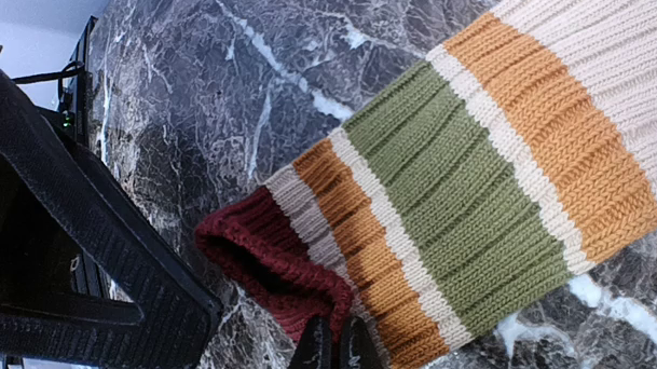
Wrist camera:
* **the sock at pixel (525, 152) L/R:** Right.
